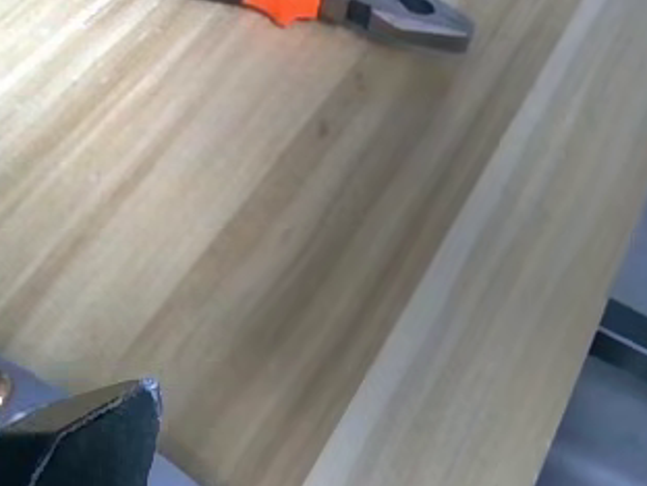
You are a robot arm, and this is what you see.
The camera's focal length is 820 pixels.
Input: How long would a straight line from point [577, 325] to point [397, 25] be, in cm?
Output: 11.5 cm.
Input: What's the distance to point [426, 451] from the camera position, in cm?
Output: 20.9 cm.
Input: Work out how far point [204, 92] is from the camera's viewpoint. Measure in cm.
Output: 26.6 cm.
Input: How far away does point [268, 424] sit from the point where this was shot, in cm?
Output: 20.7 cm.
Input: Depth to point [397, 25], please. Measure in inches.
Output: 10.9 in.
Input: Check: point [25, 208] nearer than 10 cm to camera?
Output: No.
